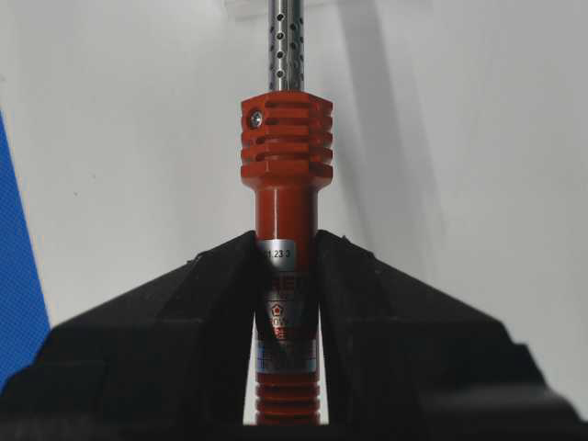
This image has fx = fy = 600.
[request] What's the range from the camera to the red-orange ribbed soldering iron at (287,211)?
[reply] About 6.0 inches.
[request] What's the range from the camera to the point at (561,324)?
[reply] About 8.2 inches.
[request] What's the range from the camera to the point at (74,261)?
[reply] About 8.3 inches.
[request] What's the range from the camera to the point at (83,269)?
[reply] About 8.3 inches.
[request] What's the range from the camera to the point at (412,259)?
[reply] About 8.2 inches.
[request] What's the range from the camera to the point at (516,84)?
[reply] About 8.1 inches.
